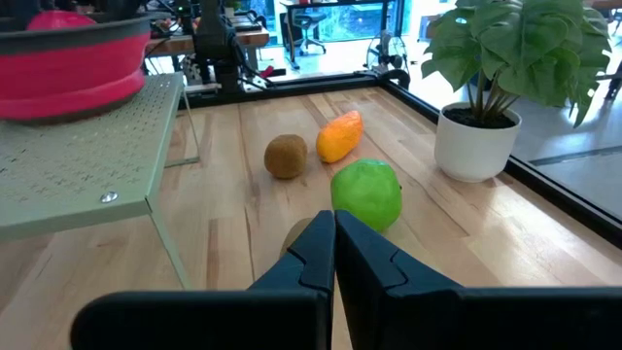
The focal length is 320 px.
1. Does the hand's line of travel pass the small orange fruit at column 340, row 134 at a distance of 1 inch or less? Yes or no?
No.
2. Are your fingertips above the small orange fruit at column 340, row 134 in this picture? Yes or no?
No.
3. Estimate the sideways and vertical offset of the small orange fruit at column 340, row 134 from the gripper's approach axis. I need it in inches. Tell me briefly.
Go 1.4 inches right and 2.2 inches down.
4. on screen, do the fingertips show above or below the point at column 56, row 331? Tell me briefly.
The fingertips appear above the point at column 56, row 331 in the camera image.
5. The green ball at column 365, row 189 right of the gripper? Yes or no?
Yes.
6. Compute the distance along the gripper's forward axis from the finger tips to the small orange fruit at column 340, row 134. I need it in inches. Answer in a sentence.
The remaining forward travel before the fingers are even with the small orange fruit at column 340, row 134 is 14.2 inches.
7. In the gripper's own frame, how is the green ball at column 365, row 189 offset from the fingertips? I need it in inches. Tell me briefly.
Shift 1.8 inches right, 2.7 inches down and 7.4 inches forward.
